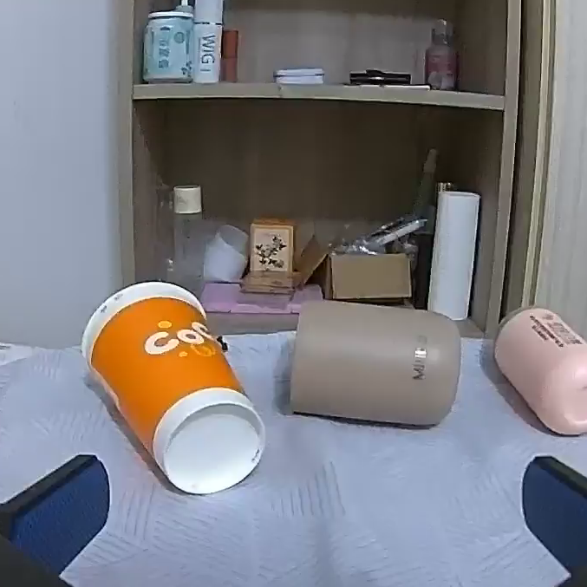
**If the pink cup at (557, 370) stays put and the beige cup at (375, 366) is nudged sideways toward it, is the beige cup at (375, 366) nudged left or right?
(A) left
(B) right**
B

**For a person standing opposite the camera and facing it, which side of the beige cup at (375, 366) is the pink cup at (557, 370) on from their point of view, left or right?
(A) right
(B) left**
B

